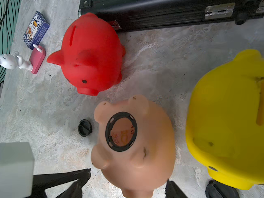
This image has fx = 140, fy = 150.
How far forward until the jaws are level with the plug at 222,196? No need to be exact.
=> 5 cm
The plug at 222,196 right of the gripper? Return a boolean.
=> true
